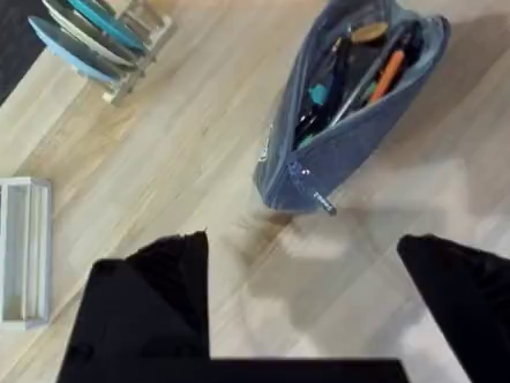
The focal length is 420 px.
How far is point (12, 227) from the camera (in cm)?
52.3
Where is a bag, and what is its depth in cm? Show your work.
Pixel: (300, 173)
Opposite edges: (290, 73), (387, 131)
Apparent size = √((387 - 290)² + (131 - 73)²) = 113 px
Actual size ≈ 10.4 cm
Depth = focal length × actual size / apparent size = 420 × 10.4 / 113 = 38.7 cm
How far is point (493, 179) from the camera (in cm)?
40.9
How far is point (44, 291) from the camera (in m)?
0.530
